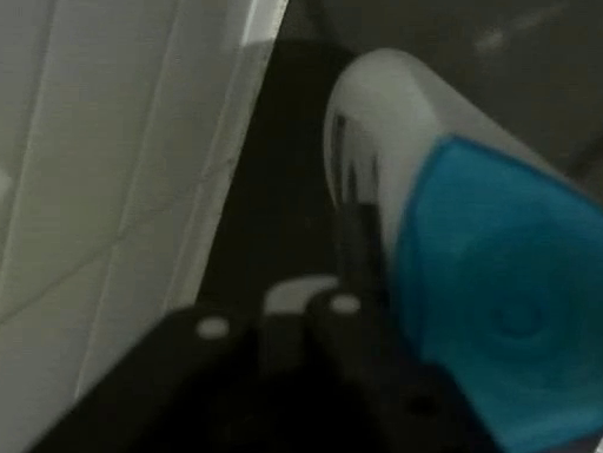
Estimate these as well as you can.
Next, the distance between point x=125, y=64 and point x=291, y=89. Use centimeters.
They're about 14.7 centimeters apart.
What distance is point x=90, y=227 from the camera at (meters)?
Close to 0.314 meters.
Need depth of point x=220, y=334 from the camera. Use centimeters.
The depth is 11.6 centimeters.
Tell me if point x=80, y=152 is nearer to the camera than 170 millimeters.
No.
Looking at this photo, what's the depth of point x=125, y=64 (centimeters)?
The depth is 28.3 centimeters.
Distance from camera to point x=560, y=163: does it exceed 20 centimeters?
Yes.
